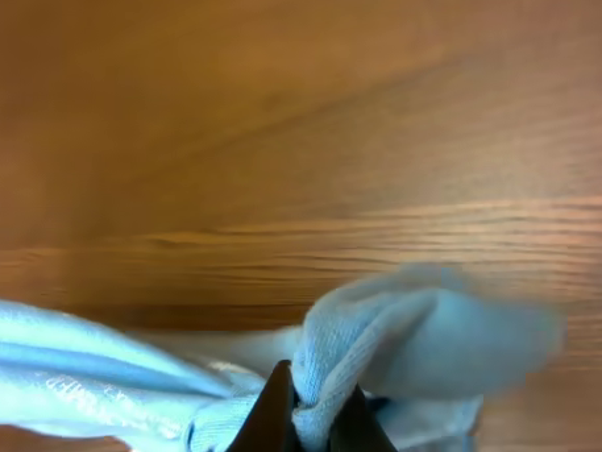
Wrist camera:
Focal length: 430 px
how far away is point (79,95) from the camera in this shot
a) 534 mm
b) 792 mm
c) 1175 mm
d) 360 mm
a)
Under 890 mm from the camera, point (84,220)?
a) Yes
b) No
a)
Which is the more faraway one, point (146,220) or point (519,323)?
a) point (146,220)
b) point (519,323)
a)
